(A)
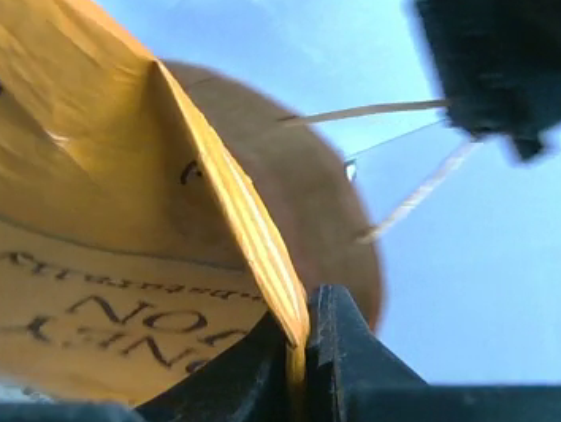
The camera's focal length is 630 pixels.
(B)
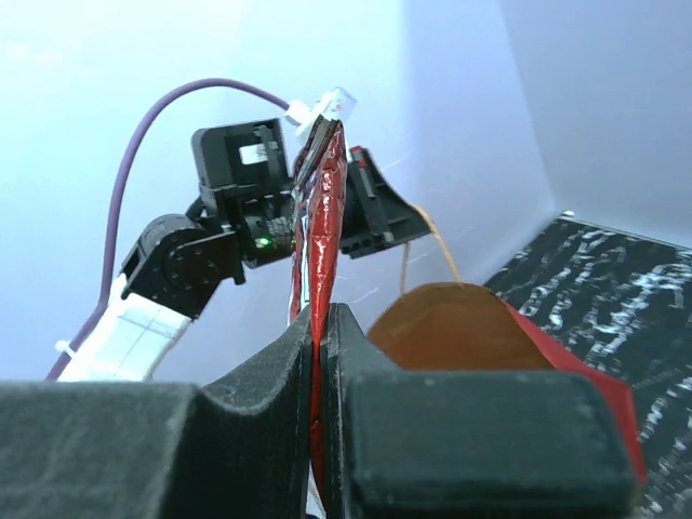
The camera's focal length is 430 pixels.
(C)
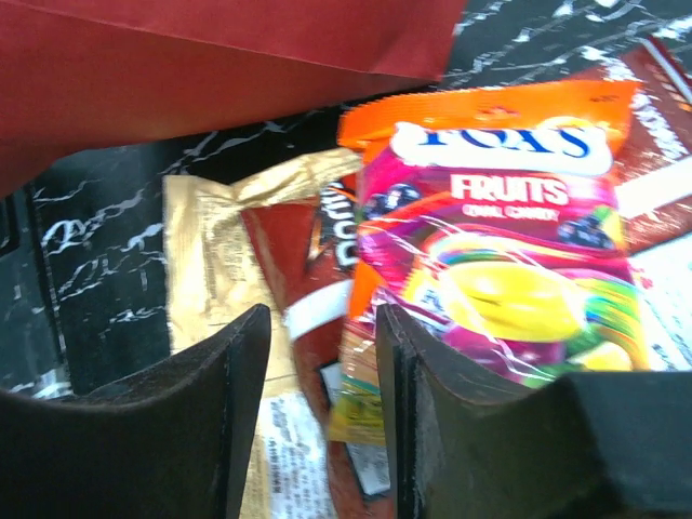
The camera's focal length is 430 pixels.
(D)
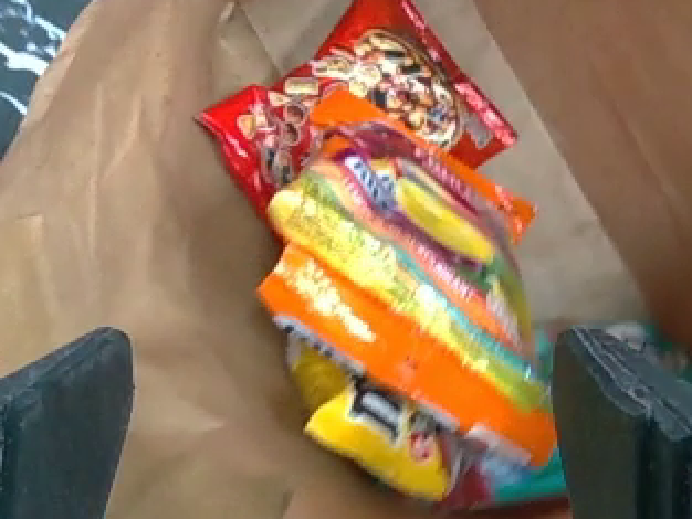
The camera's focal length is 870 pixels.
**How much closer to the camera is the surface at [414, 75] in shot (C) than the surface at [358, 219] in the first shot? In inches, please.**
1.8 inches

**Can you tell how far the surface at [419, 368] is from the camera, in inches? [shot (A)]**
29.3 inches

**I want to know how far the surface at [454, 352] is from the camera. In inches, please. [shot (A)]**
28.4 inches

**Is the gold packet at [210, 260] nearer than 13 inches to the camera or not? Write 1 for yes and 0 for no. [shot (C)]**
1

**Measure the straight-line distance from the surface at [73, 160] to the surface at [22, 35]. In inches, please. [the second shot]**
5.5 inches

